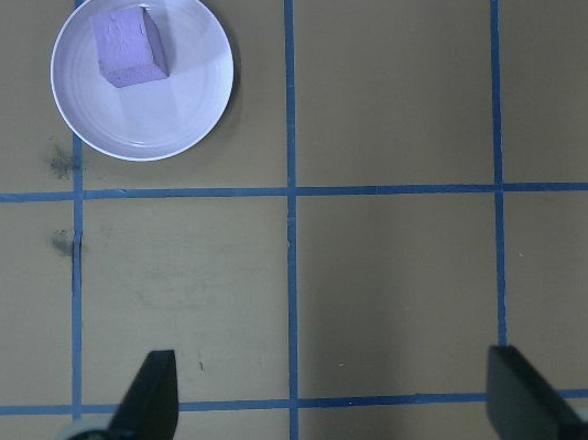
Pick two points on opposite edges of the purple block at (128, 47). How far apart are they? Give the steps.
Actual span ≈ 7.6 cm
Opposite edges: (121, 10), (136, 83)
Apparent span = √((136 - 121)² + (83 - 10)²) = 75 px
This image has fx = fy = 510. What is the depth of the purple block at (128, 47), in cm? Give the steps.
Depth = focal length · actual span / apparent span = 510 · 7.6 / 75 = 51.7 cm
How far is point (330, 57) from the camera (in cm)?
59.3
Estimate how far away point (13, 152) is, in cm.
57.5
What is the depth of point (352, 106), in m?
0.59
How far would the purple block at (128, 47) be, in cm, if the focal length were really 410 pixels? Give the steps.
Depth = focal length · actual span / apparent span = 410 · 7.6 / 75 = 41.5 cm
